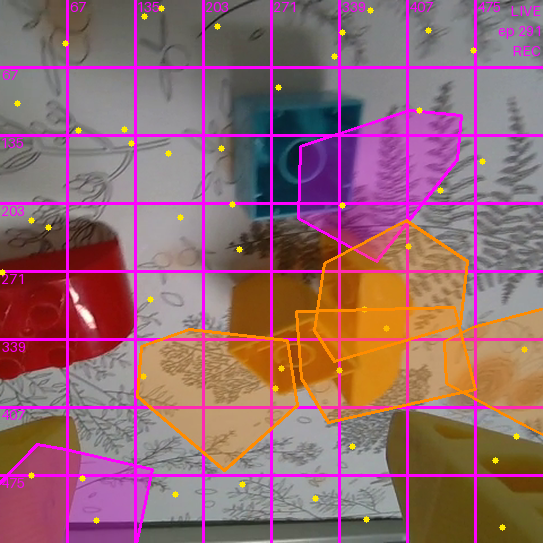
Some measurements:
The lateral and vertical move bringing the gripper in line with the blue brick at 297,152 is 1.9 centimeters right and 4.7 centimeters up.
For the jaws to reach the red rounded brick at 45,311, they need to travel 5.5 centimeters left, 0.4 centimeters up and 4.2 centimeters forward.
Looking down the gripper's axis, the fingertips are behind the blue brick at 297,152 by 5.9 centimeters.
